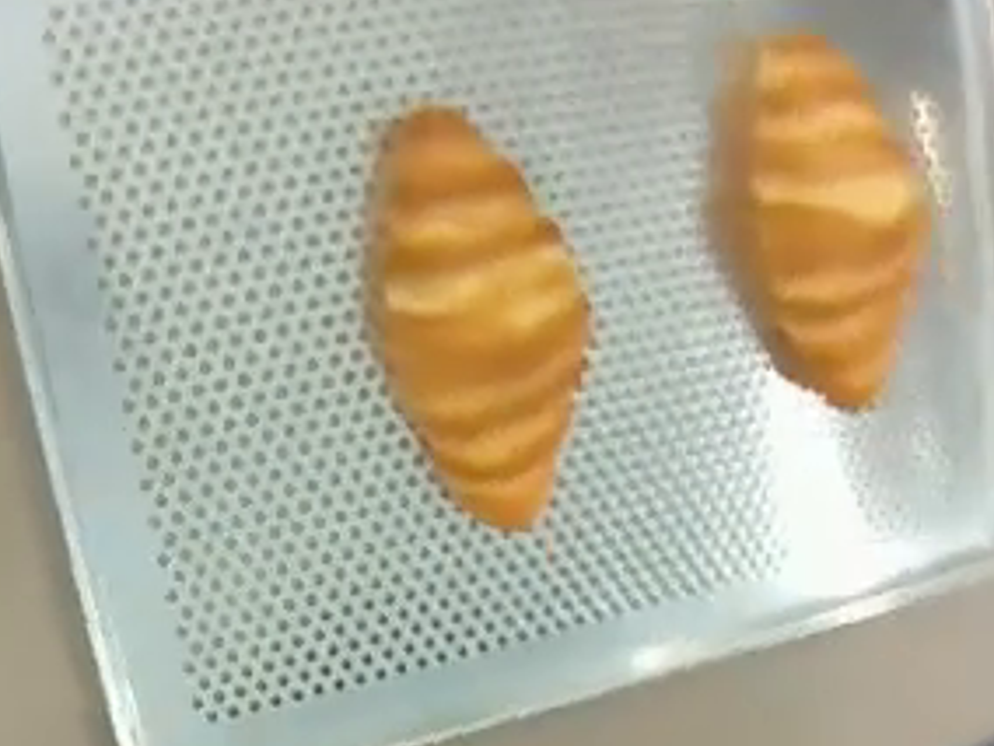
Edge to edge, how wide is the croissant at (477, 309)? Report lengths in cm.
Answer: Close to 7.1 centimeters.
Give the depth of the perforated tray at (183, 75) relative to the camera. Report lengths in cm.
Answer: Approximately 39.2 centimeters.
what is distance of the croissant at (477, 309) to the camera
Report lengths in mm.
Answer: That's 393 millimeters.
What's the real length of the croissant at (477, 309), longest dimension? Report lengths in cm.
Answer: 12.5 centimeters or so.
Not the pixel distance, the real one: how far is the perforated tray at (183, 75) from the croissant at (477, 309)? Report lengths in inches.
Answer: About 4.9 inches apart.
